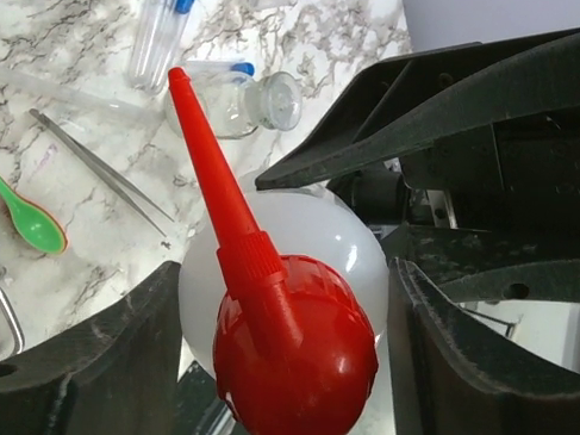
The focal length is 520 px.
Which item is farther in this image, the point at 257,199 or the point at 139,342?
the point at 257,199

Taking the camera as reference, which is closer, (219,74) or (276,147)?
(219,74)

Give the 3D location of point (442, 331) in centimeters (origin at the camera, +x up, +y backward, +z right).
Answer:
(-2.0, -9.1, 2.7)

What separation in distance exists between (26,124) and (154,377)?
230 millimetres

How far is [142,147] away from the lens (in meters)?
0.35

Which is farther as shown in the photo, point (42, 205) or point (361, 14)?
point (361, 14)

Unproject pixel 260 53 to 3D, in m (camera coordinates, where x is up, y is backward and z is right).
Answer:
(0.144, -0.450, -0.026)

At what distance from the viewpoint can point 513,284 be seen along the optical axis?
187 mm

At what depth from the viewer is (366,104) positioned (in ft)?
0.68

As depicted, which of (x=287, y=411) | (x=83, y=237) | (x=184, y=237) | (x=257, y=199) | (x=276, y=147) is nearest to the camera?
(x=287, y=411)

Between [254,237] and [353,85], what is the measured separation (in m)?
0.13

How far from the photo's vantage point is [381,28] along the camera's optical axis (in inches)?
25.54

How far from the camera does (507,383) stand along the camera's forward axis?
64mm

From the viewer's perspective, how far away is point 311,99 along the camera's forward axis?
523 millimetres

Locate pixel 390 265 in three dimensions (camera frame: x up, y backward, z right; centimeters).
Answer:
(-1.3, -13.7, 2.7)

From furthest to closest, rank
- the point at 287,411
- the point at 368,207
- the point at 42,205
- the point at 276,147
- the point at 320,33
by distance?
the point at 368,207 → the point at 320,33 → the point at 276,147 → the point at 42,205 → the point at 287,411

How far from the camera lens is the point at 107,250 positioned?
1.099 ft

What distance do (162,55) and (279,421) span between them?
31.9 centimetres

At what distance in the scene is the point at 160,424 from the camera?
0.11 meters

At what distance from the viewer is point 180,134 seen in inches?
14.92

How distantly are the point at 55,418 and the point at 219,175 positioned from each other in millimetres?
56

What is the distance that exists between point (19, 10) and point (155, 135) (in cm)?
11.1
